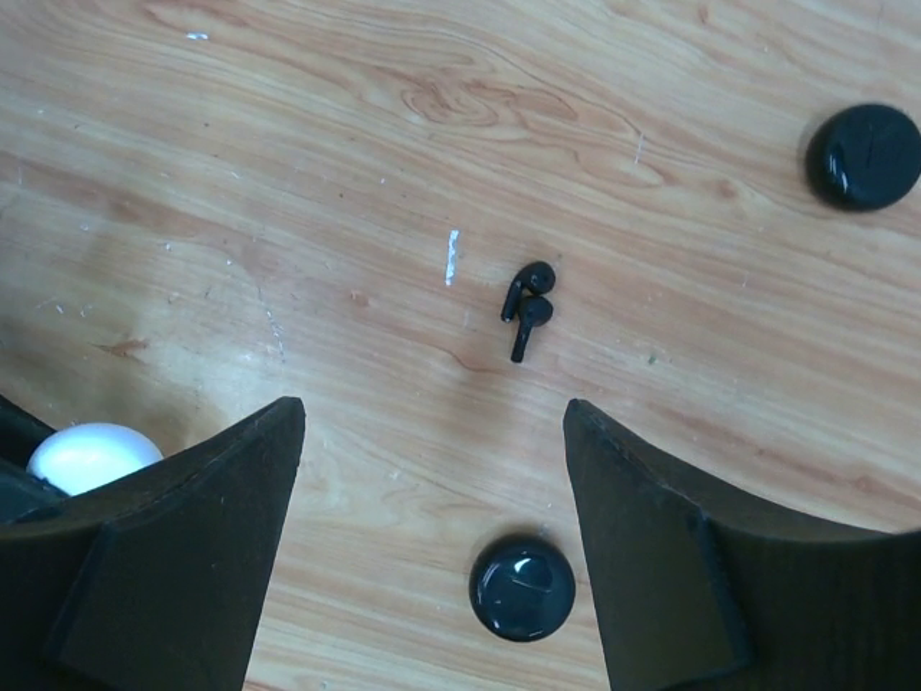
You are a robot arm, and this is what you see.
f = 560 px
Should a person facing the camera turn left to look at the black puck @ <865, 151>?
Yes.

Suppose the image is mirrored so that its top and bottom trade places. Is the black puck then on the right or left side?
Right.

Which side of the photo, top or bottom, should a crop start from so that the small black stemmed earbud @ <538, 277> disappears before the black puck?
Bottom.

